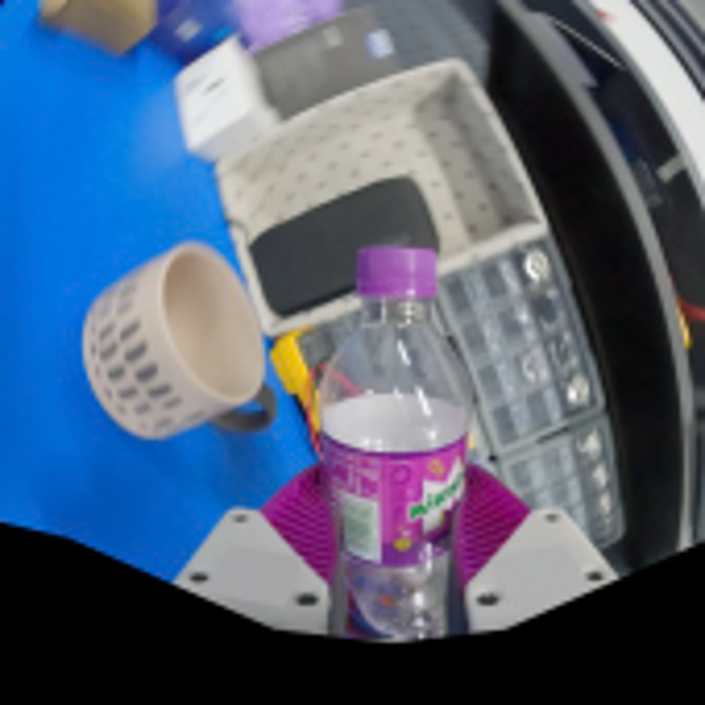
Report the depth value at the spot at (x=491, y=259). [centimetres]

It's 44.1 centimeters away.

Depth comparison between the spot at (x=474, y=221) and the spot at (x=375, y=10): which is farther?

I think the spot at (x=375, y=10).

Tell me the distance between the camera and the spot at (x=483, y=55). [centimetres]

It's roughly 52.8 centimeters from the lens.

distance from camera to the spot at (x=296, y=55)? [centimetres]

Roughly 37.9 centimeters from the viewpoint.

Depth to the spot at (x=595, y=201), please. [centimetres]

The depth is 35.4 centimeters.

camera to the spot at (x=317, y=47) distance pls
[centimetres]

I'd say 37.3 centimeters.

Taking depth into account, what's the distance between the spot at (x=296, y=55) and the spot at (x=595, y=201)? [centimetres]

Roughly 45.8 centimeters in a straight line.

